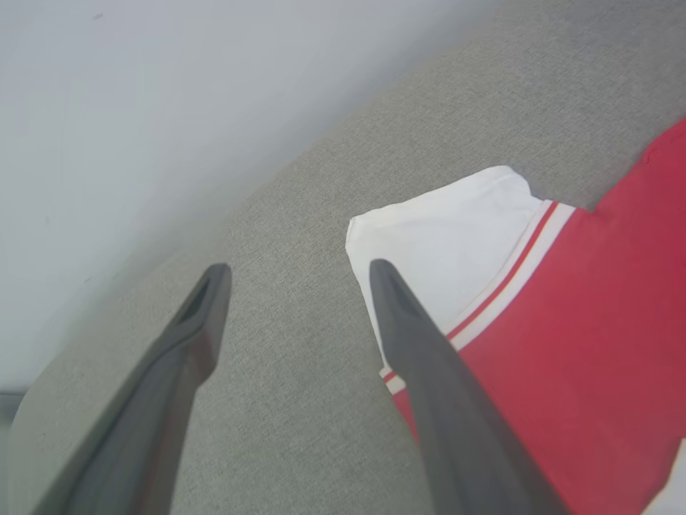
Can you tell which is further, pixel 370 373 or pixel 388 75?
pixel 388 75

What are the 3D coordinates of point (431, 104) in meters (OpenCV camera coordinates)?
(0.085, -0.146, 0.336)

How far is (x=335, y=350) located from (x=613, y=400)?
0.164 meters

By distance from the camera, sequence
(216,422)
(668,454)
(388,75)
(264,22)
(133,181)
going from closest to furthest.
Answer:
(668,454) → (216,422) → (264,22) → (133,181) → (388,75)

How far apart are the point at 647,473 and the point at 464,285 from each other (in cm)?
13.5

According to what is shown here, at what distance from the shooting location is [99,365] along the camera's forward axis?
31.1cm

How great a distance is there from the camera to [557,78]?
30.5 cm

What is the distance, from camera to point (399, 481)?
0.210m

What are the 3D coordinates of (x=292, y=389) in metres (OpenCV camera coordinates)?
(-0.036, 0.093, 0.248)

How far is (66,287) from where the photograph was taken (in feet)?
1.560

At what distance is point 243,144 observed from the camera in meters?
0.468

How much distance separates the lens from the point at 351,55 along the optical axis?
445mm

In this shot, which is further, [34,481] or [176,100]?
[176,100]

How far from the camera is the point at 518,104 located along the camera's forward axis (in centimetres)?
30.3

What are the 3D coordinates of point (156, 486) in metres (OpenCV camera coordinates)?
(-0.032, 0.040, 0.059)

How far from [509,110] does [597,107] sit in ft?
0.210

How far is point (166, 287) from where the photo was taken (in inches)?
12.94

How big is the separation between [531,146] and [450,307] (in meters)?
0.147

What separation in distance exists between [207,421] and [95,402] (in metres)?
0.124

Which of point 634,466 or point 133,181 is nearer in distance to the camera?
point 634,466

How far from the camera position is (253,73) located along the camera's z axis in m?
0.404

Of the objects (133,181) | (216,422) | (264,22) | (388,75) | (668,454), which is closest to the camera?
(668,454)

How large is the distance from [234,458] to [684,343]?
285mm
